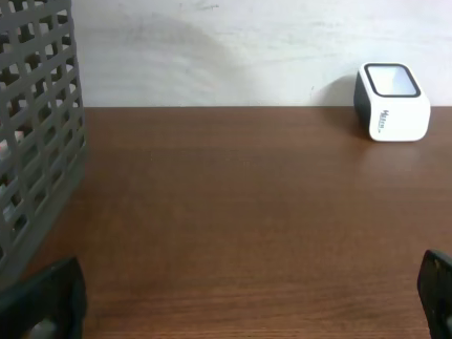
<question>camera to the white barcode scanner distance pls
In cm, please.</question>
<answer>Around 50.1 cm.</answer>
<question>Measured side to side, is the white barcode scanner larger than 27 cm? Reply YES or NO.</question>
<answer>NO.</answer>
